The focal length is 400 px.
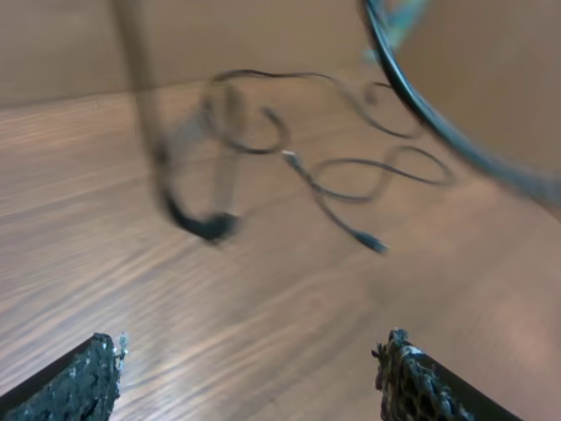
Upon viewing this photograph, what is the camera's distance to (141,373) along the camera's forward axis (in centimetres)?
35.4

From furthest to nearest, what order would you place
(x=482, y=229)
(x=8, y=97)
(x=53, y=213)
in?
(x=482, y=229) → (x=8, y=97) → (x=53, y=213)

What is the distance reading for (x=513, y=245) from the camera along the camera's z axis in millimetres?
718

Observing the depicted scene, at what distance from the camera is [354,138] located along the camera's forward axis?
2.422 ft

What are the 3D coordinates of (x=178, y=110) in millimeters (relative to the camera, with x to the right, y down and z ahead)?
(-154, -150, 598)

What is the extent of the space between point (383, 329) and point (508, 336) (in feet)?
0.680

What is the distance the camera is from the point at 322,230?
0.557 m

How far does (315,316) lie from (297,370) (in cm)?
7.0

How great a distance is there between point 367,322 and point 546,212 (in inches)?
22.36

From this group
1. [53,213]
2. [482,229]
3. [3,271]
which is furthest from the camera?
[482,229]

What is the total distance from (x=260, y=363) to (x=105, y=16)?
1.460ft

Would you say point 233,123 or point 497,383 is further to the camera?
point 233,123

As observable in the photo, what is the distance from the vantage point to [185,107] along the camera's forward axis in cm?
61.1

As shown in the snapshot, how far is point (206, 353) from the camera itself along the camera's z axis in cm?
38.9

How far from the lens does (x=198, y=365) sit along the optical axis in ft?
1.242

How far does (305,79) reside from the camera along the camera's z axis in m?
0.804

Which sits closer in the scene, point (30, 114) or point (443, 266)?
point (30, 114)

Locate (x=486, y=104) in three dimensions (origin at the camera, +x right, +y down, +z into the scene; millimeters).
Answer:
(429, -222, 870)

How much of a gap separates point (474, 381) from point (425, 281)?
0.448 feet

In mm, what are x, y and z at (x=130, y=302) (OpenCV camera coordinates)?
(-149, 92, 390)

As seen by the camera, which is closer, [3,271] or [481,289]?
[3,271]

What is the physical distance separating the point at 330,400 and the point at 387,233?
275 mm

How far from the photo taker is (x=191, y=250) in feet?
1.495
